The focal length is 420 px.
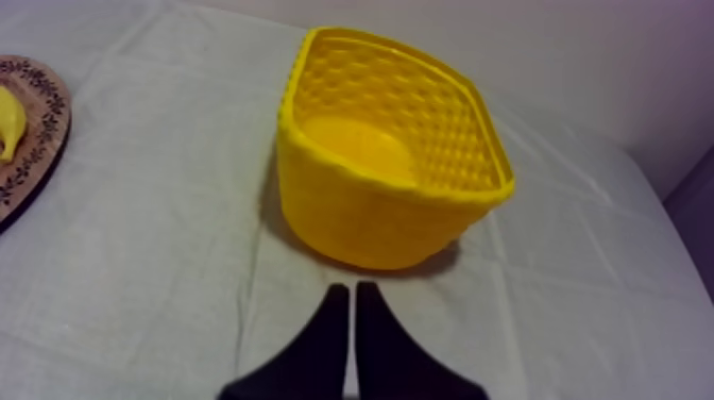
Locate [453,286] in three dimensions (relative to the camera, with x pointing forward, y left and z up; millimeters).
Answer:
(338, -71, -72)

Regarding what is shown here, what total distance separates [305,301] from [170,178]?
0.150 meters

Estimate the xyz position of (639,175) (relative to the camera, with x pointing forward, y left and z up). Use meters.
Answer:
(0.680, -0.527, 0.052)

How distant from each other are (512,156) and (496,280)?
22.1cm

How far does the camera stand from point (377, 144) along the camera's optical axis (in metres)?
0.435

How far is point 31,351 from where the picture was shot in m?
0.180

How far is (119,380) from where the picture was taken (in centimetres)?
19.4

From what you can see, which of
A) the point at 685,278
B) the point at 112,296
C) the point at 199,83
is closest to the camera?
the point at 112,296

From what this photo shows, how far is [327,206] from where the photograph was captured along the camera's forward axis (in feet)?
0.855

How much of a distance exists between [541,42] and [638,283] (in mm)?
406

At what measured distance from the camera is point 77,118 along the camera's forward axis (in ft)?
1.034

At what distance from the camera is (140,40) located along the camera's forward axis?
42.8cm

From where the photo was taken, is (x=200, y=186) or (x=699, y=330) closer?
(x=200, y=186)

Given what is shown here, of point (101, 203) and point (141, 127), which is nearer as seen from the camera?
point (101, 203)

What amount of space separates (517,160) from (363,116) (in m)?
0.223

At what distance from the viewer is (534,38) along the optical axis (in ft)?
1.962

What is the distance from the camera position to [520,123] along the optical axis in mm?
601

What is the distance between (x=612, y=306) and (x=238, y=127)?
0.436 meters

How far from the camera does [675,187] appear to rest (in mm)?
815

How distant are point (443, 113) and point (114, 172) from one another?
1.019 ft

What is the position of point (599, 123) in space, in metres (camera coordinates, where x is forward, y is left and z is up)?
(0.704, -0.450, 0.151)

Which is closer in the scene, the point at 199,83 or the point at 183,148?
the point at 183,148

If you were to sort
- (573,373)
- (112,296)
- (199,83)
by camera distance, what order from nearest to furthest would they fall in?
1. (112,296)
2. (573,373)
3. (199,83)
